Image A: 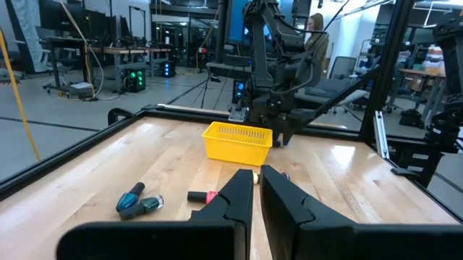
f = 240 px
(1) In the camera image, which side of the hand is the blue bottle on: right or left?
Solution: left
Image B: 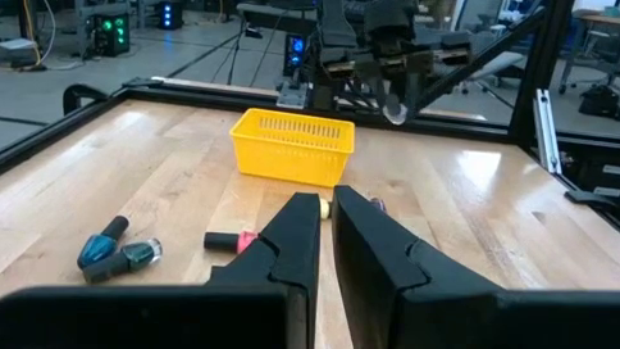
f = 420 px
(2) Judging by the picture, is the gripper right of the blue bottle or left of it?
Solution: right
